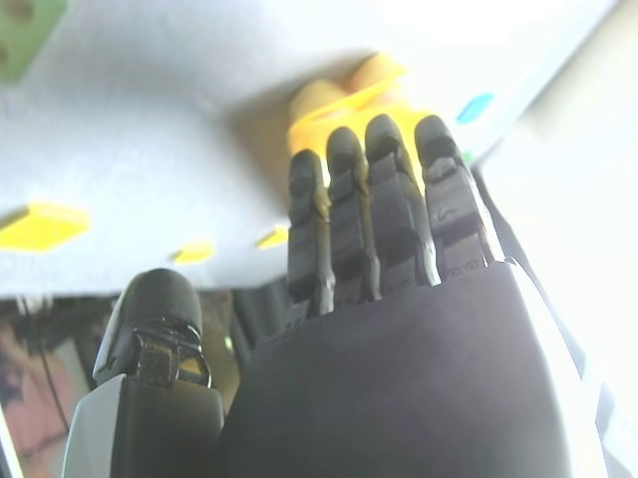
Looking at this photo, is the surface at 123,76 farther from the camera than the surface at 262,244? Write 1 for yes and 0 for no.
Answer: 0
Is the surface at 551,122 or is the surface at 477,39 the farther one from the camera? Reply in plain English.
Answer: Given the surface at 551,122 and the surface at 477,39, the farther one from the lens is the surface at 551,122.
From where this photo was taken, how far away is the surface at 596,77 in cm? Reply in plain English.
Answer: In camera coordinates, the surface at 596,77 has a depth of 38.8 centimeters.
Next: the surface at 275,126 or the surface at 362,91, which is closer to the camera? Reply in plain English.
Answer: Of the surface at 275,126 and the surface at 362,91, the camera is closer to the surface at 362,91.
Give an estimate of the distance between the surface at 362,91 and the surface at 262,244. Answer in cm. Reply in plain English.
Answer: Straight-line distance, the surface at 362,91 to the surface at 262,244: 32.9 centimeters.
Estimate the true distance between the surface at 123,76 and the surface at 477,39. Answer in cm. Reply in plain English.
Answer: distance from the surface at 123,76 to the surface at 477,39 is roughly 24.3 centimeters
